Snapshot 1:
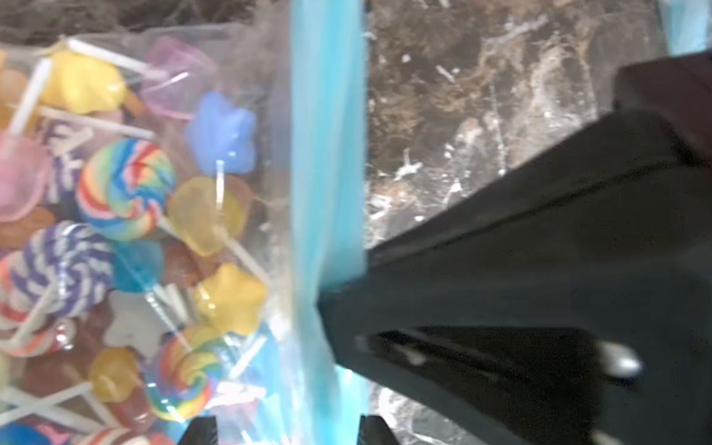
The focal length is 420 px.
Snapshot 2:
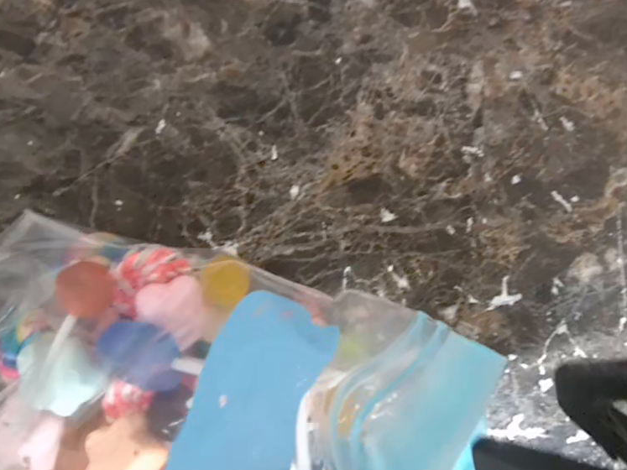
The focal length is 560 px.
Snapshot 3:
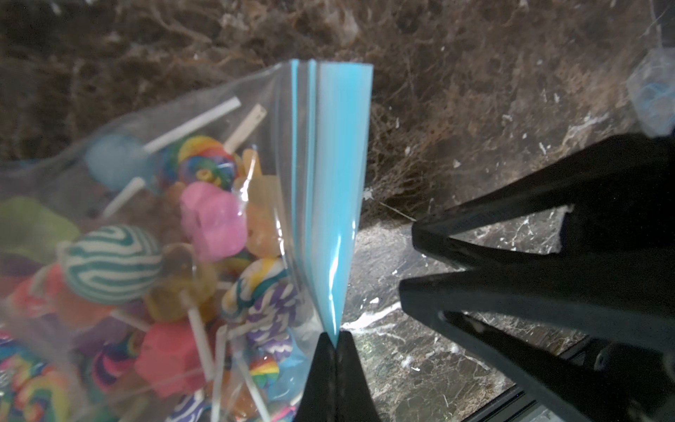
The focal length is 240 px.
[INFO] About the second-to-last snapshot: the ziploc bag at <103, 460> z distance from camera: 0.164 meters
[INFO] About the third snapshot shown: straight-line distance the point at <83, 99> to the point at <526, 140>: 0.206 meters
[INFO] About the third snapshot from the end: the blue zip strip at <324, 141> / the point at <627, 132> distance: 0.057 meters
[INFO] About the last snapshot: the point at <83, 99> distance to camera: 0.073 meters
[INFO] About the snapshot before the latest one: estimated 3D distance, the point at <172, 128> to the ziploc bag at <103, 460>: 0.094 meters
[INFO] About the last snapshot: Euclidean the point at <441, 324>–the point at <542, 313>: 0.033 meters
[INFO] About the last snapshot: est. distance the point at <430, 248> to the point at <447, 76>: 0.078 meters
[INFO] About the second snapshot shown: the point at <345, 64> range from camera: 0.194 meters
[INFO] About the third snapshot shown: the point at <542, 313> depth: 0.061 meters
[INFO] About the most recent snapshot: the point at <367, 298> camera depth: 0.134 meters
